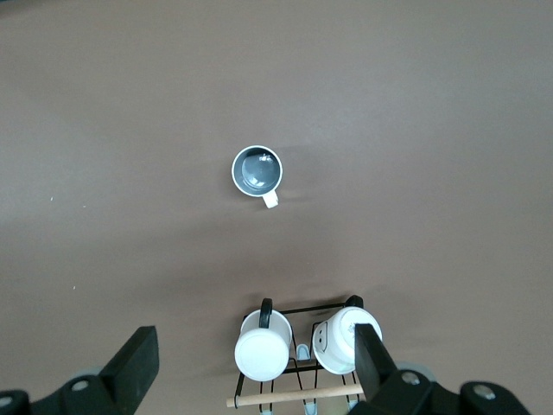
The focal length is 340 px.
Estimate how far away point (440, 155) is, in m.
0.618
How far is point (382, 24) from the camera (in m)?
0.589
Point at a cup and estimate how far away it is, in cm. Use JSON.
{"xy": [256, 166], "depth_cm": 61.6}
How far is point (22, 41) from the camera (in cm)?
61.2
